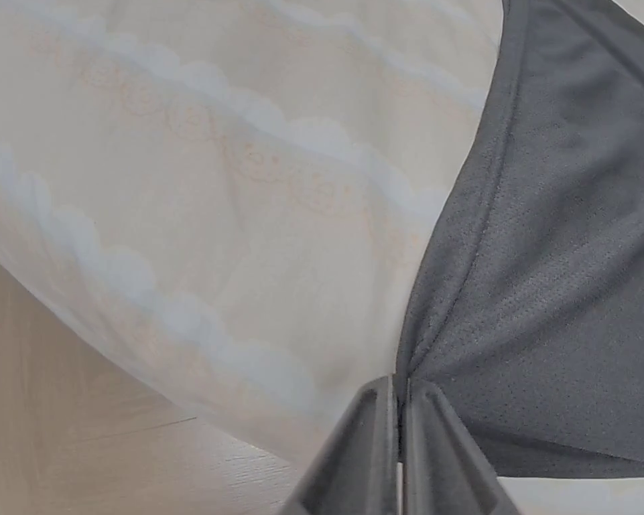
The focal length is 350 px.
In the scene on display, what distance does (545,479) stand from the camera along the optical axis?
98 millimetres

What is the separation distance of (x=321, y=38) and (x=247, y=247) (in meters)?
0.115

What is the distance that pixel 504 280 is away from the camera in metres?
0.106

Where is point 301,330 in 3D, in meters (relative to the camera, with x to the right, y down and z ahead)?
(-0.006, 0.021, 0.104)

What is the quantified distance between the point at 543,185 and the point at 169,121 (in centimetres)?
15.0

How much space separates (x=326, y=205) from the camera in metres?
0.116

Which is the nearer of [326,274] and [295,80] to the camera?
[326,274]

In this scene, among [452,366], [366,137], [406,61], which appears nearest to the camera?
[452,366]

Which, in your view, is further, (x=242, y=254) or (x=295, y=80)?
(x=295, y=80)

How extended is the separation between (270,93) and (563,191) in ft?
0.424

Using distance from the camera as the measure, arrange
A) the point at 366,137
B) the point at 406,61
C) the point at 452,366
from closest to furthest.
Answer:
the point at 452,366
the point at 366,137
the point at 406,61

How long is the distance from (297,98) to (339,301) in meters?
0.084

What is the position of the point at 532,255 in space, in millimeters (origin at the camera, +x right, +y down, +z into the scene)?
(74, 1, 110)

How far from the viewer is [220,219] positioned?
11.2cm

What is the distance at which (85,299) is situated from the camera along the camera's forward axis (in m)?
0.122

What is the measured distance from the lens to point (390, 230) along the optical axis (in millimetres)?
115

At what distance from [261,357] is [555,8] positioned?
0.325m

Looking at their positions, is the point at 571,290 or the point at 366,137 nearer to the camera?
the point at 571,290

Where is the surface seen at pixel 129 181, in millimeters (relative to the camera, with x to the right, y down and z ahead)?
(-69, -24, 116)

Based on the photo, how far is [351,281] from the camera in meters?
0.108

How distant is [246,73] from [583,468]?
0.208m

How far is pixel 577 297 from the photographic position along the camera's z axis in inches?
4.10

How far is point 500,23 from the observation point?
18.3cm
